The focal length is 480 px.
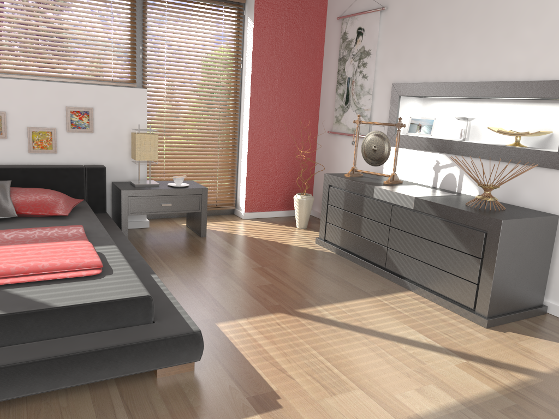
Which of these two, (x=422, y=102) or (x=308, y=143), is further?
(x=308, y=143)

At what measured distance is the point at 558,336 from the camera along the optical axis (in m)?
2.61

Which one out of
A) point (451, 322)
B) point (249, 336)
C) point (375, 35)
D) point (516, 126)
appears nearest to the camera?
point (249, 336)

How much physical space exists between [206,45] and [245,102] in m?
0.63

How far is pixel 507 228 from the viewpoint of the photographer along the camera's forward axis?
8.51 feet

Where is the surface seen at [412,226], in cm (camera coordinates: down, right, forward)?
(11, 86, 314)

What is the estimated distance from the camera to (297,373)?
2.09 meters

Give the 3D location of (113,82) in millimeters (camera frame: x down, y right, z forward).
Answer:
(-1110, -1448, 4216)

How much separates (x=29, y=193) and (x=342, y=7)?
321 cm

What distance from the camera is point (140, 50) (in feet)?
14.0

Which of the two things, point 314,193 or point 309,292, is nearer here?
point 309,292

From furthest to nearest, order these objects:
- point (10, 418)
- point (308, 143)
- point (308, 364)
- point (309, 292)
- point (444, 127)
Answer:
point (308, 143) → point (444, 127) → point (309, 292) → point (308, 364) → point (10, 418)

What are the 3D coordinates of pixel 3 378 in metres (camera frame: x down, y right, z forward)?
(0.58, -0.96, 1.67)

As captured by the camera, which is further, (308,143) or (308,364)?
(308,143)

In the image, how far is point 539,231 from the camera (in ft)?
8.97

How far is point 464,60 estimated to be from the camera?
3.40 metres

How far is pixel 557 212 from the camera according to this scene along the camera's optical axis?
113 inches

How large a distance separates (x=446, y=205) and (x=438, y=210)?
70mm

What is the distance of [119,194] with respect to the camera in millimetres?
3782

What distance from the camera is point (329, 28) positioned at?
4799 mm

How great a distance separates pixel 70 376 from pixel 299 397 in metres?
0.87

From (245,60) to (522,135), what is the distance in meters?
2.65

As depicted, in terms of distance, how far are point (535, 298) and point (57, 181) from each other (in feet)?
11.2
